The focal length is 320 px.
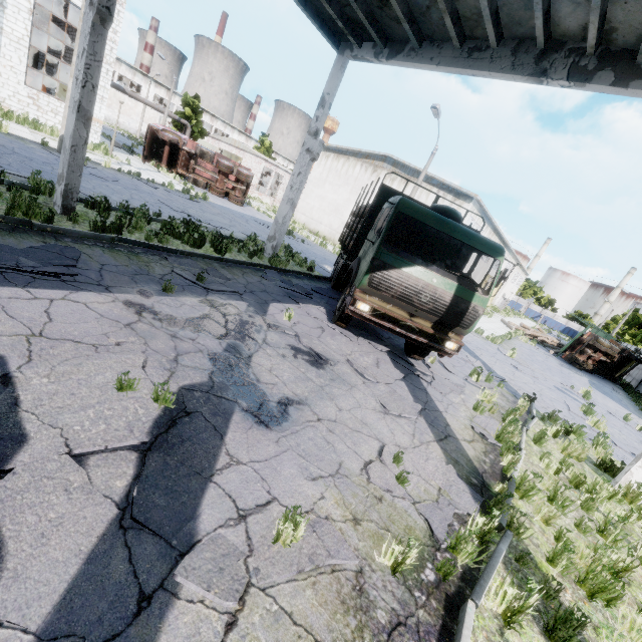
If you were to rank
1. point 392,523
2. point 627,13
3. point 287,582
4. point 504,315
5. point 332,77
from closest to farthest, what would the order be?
point 287,582
point 392,523
point 627,13
point 332,77
point 504,315

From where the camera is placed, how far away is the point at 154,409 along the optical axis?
3.47 metres

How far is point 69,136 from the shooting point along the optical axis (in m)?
7.27

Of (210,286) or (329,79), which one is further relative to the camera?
(329,79)

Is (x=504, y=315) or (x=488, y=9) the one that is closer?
(x=488, y=9)

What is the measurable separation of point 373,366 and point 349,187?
1052 inches

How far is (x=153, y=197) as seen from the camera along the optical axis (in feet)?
48.0

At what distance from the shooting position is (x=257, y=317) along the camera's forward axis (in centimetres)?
721

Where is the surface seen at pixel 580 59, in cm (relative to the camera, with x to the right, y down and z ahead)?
(596, -600, 738)

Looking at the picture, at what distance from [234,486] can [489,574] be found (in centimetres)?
280

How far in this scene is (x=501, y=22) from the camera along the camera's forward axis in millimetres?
7906

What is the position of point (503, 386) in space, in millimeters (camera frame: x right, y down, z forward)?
(5938, 2143, 10469)

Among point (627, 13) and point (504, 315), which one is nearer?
point (627, 13)

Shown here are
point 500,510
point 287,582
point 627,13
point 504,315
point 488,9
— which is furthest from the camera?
point 504,315

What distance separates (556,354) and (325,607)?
33.1 metres

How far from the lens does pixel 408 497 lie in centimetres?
405

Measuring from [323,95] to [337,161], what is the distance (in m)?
20.8

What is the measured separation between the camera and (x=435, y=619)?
111 inches

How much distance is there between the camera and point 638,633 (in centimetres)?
368

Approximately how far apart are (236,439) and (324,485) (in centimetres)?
114

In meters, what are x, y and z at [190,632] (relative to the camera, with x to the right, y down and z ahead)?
(-0.85, 2.02, 2.08)

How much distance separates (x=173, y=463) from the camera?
9.89 feet

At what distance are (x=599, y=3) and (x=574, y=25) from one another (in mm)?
1298
